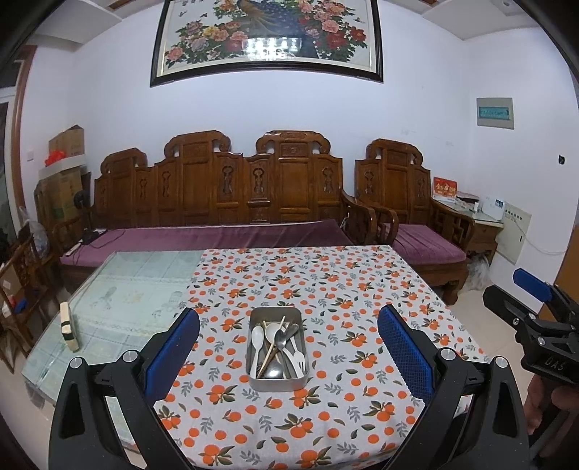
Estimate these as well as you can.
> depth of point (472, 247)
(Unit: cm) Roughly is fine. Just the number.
124
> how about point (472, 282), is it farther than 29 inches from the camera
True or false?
True
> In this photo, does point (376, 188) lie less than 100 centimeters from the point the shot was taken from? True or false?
False
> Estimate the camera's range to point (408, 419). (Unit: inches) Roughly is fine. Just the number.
11
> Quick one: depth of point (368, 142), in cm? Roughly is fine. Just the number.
148
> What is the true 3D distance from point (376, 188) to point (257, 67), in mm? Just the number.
1276
